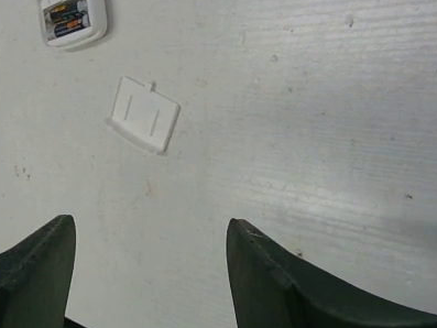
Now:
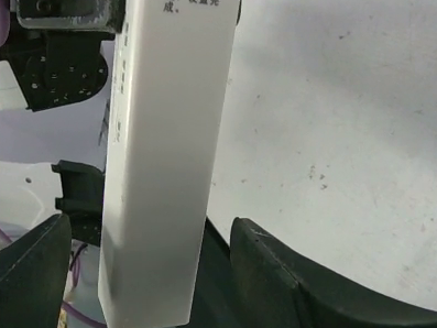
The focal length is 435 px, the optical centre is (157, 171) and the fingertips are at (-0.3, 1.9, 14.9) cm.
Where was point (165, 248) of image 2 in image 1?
out of view
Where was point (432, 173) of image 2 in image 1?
[79, 123]
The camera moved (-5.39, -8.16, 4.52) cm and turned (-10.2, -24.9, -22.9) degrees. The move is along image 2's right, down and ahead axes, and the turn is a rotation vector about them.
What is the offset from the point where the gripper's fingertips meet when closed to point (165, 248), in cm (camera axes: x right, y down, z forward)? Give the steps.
In image 1: out of view, so can't triangulate
Depth ≈ 13.8 cm
Right of the camera = (x - centre x) × depth / focal length = (165 - 157) × 13.8 / 435 = 0.3 cm
Down from the camera = (y - centre y) × depth / focal length = (248 - 171) × 13.8 / 435 = 2.4 cm
Offset = (right, down, depth) - fingertips = (0.3, 2.4, 13.8) - (-0.3, 1.9, 14.9) = (0.6, 0.5, -1.1) cm
Between the fingers? yes
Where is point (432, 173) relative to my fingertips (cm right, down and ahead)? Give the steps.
In image 1: (79, 123)
Lens distortion: small
Corrected for the turn = (79, 123) rotated by (10.2, 24.9, 22.9) degrees = (311, 51)
Disparity in y = 51 - 173 = -122 px
Pixels from centre = 51 - 171 = -120 px
Depth = (focal length × move down - pixels from centre × move ahead) / disparity = (435 × (-8.16) - (-120) × 4.52) / (-122) = (-3549.6 - (-542.4)) / (-122) = -3007.2 / (-122) = 24.6 cm
Right of the camera ≈ 15.7 cm
Down from the camera ≈ 0.1 cm
Offset = (right, down, depth) - fingertips = (15.7, 0.1, 24.6) - (-0.3, 1.9, 14.9) = (16.0, -1.8, 9.7) cm
Between the fingers? no
